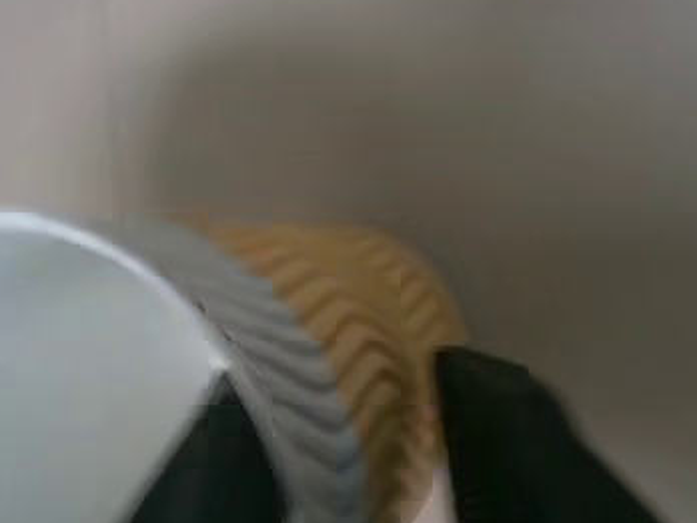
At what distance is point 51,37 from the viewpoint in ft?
0.646

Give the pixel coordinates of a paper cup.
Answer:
(15, 487)

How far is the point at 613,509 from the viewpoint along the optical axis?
6.9cm

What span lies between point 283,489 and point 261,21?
4.56 inches

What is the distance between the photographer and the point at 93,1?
0.188 meters

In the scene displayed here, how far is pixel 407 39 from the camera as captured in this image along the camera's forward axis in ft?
0.481

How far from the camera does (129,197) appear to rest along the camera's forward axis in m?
0.189

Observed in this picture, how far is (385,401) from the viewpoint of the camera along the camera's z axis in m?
0.088

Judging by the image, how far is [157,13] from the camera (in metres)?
0.178

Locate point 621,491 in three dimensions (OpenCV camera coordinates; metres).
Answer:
(0.024, 0.020, 0.071)

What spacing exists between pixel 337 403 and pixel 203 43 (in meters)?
0.114

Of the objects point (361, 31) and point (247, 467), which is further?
point (361, 31)

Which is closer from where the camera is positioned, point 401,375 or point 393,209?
point 401,375

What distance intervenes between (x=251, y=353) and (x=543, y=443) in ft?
0.094

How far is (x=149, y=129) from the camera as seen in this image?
0.183 m

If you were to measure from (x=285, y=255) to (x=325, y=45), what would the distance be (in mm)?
72

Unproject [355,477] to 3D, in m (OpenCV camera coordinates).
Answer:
(0.001, 0.022, 0.080)

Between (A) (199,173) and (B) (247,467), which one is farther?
(A) (199,173)
